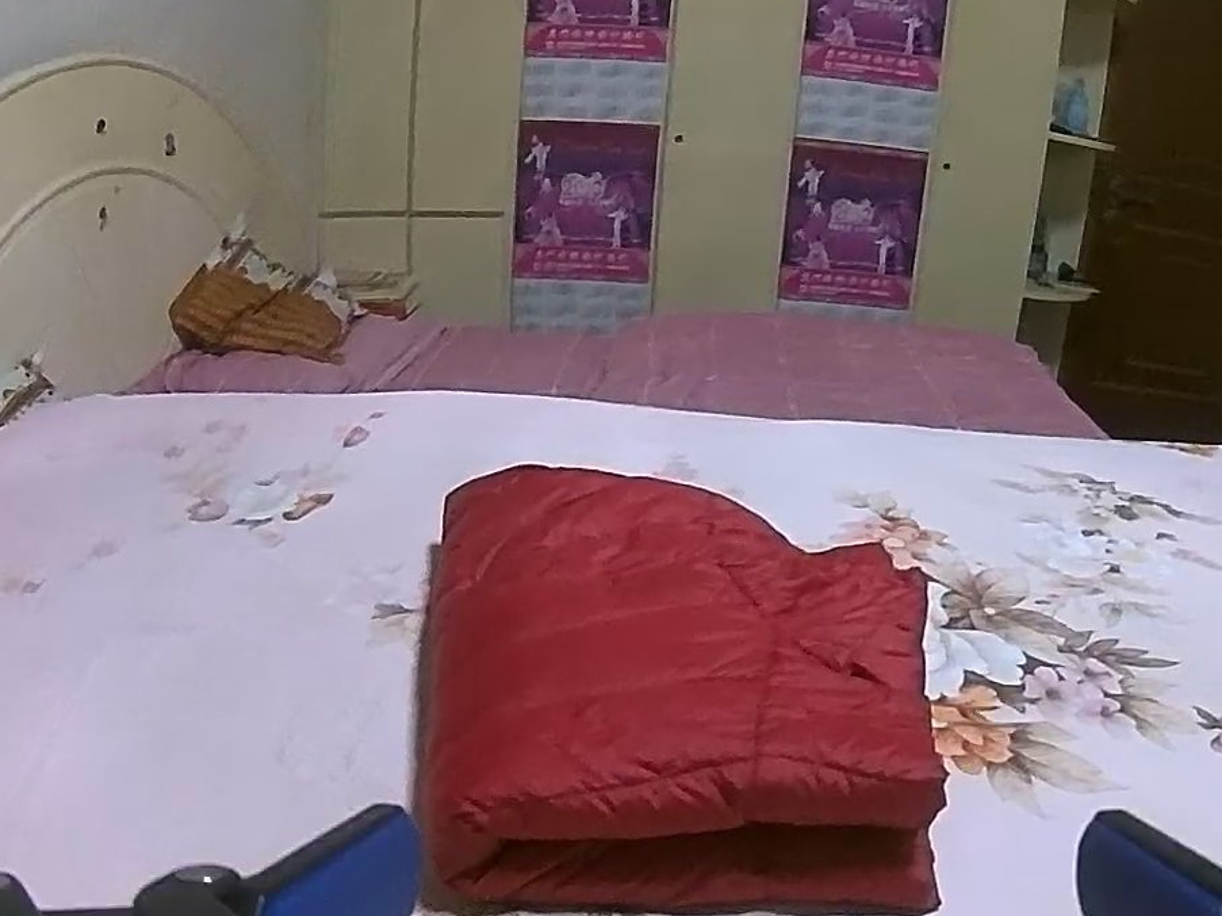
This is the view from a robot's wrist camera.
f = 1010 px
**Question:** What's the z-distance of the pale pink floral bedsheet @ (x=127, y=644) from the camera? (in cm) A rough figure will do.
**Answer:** about 51 centimetres

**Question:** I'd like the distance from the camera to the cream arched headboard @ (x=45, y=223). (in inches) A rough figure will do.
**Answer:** about 48 inches

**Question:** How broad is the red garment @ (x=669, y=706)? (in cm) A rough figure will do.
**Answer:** about 23 centimetres

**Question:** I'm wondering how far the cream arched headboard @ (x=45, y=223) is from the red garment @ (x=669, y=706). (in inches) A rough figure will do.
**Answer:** about 58 inches

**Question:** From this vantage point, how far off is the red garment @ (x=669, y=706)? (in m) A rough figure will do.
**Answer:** about 0.41 metres

